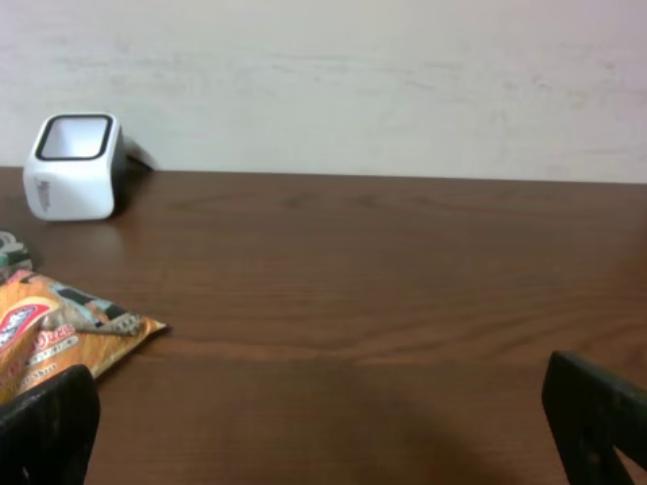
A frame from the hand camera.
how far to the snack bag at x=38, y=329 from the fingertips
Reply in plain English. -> Something like 25.5 centimeters.
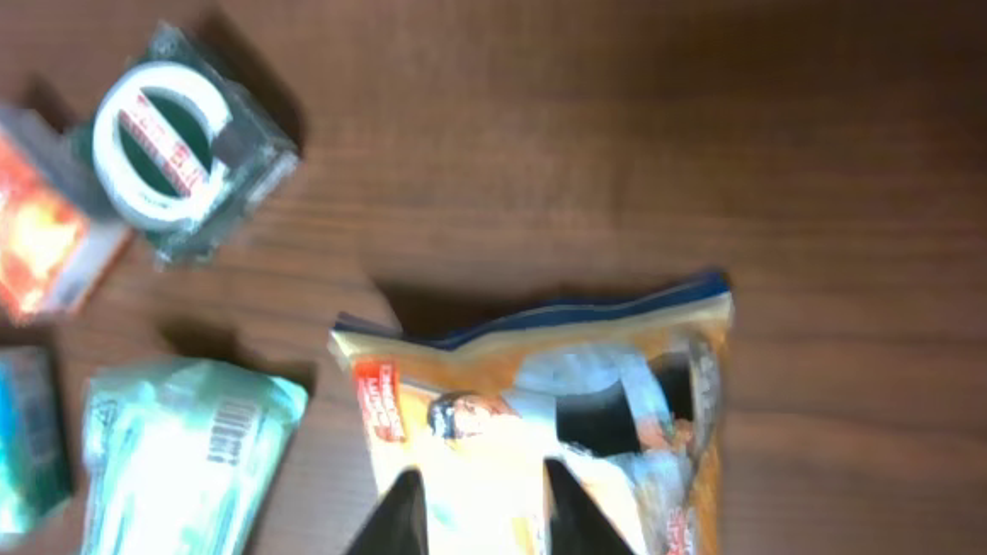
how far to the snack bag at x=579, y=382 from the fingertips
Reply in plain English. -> Something like 8.7 centimeters.
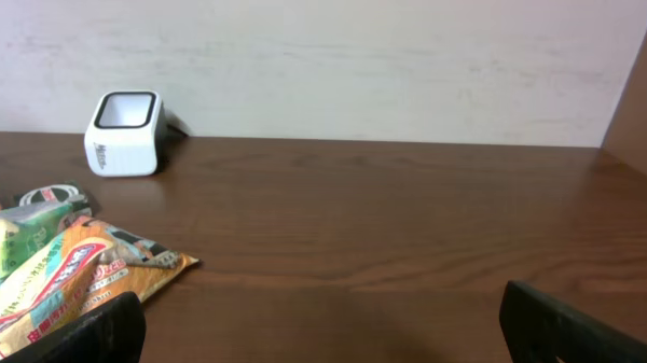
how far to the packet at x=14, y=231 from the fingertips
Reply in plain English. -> Something like 31.3 centimeters.
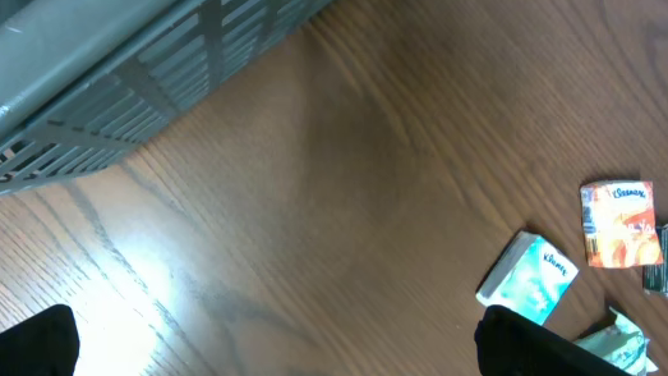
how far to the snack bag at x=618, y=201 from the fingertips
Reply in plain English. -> Something like 39.4 centimeters.
